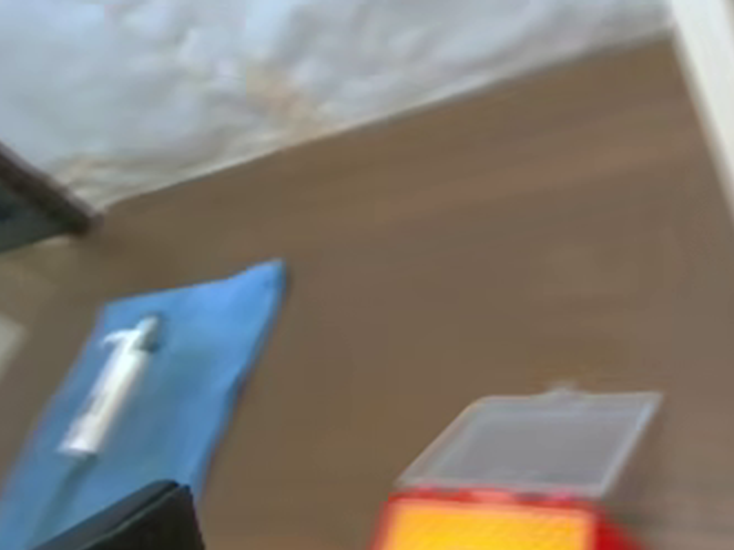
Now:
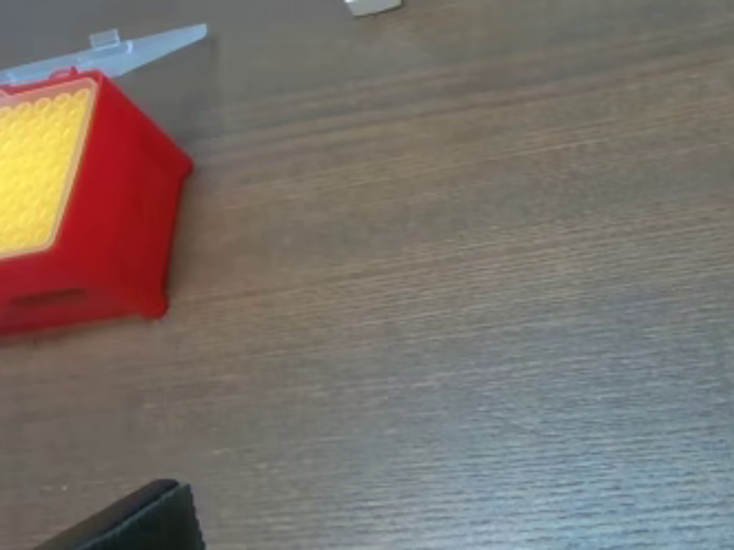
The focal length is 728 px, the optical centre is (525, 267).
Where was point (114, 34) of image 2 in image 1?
[572, 382]
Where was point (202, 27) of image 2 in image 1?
[657, 398]
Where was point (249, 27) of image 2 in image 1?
[697, 403]
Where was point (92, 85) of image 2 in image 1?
[587, 518]
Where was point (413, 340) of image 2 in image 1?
out of view
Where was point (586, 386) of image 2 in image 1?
out of view
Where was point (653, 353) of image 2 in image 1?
out of view
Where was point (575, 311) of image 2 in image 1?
out of view
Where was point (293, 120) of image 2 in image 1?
out of view
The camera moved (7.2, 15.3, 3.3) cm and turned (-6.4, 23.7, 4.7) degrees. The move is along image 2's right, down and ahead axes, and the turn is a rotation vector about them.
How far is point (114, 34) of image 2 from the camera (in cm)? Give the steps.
Match in image 1: (572, 382)
Lens distortion: small
Corrected for the turn = (572, 382) rotated by (6.4, -23.7, -4.7) degrees = (268, 312)
Disparity in y = 312 - 34 = 278 px
Pixels from centre = 312 - 267 = 45 px
Depth = (focal length * move down - pixels from centre * move ahead) / disparity = (728 * 15.3 - 45 * 3.3) / 278 = (11138.4 - 148.5) / 278 = 10989.9 / 278 = 39.5 cm
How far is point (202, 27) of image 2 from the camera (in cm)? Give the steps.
Match in image 1: (657, 398)
Lens distortion: small
Corrected for the turn = (657, 398) rotated by (6.4, -23.7, -4.7) degrees = (359, 316)
Disparity in y = 316 - 27 = 289 px
Pixels from centre = 316 - 267 = 49 px
Depth = (focal length * move down - pixels from centre * move ahead) / disparity = (728 * 15.3 - 49 * 3.3) / 289 = (11138.4 - 161.7) / 289 = 10976.7 / 289 = 38.0 cm
